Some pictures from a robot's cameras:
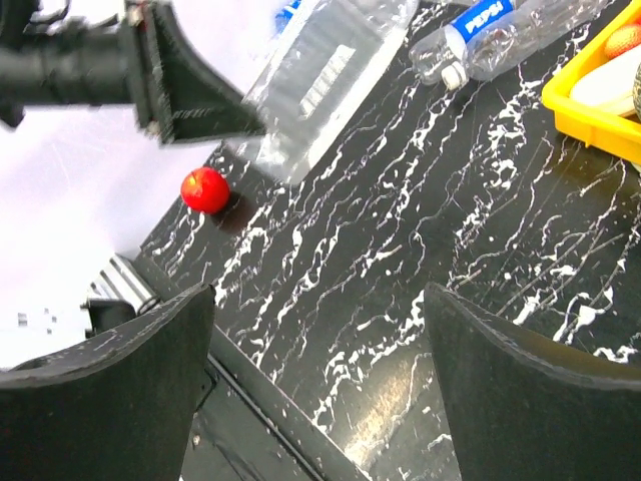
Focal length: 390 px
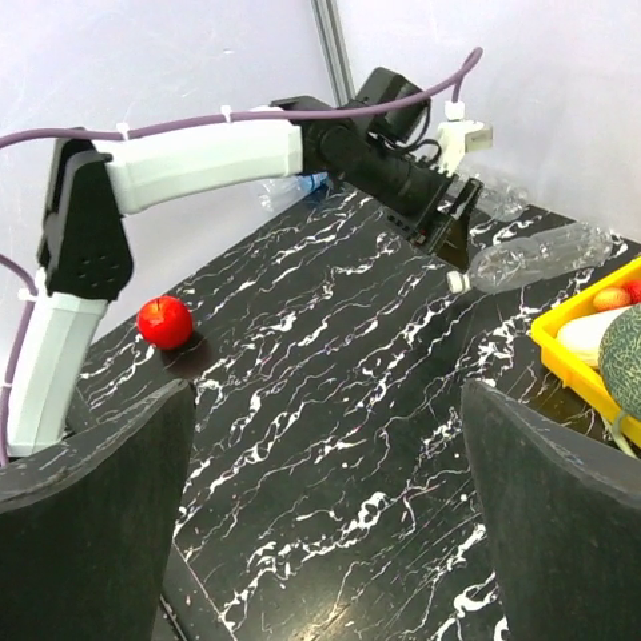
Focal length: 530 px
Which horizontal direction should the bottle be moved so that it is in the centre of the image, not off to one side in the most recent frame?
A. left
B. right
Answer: A.
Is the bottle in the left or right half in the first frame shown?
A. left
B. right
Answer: B.
